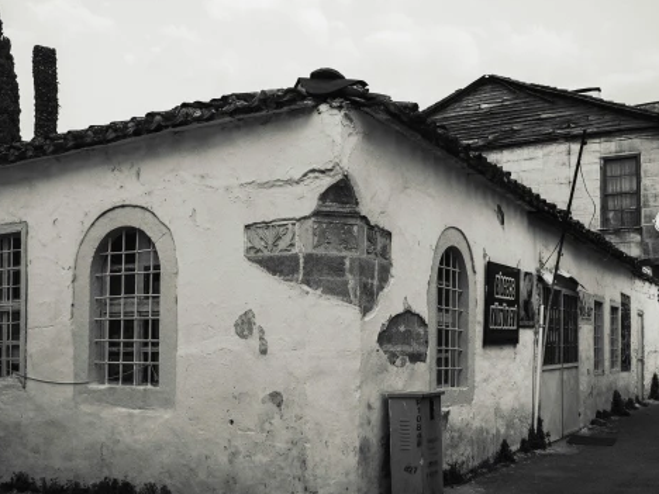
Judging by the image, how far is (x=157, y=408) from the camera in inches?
276

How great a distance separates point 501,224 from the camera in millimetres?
9822

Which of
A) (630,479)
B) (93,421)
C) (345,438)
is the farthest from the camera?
(630,479)

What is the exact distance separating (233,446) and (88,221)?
108 inches

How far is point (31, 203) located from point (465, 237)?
4.67m

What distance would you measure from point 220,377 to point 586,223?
17305 millimetres

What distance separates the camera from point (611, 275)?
53.4 ft

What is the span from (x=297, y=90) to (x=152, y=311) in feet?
8.60

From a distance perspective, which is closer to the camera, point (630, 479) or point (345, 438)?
point (345, 438)

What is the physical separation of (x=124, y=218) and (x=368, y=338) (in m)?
2.66

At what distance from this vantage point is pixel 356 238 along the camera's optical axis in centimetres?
640

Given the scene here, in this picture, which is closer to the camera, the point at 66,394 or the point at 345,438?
the point at 345,438

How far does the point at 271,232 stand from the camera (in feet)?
21.3

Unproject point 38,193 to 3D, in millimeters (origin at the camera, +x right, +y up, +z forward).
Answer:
(-3021, 555, 8072)

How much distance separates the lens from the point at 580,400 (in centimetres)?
1356

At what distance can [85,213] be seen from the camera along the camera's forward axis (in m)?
7.66

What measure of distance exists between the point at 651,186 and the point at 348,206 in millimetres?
16620

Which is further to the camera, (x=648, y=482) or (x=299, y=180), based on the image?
(x=648, y=482)

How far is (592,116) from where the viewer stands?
21.8 m

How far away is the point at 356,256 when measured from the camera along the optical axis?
6.38m

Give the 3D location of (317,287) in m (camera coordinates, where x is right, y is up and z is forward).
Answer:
(-0.10, -0.33, 6.31)

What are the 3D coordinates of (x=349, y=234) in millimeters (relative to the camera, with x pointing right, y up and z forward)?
(168, 104, 6402)

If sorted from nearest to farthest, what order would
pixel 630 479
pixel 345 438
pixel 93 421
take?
pixel 345 438
pixel 93 421
pixel 630 479
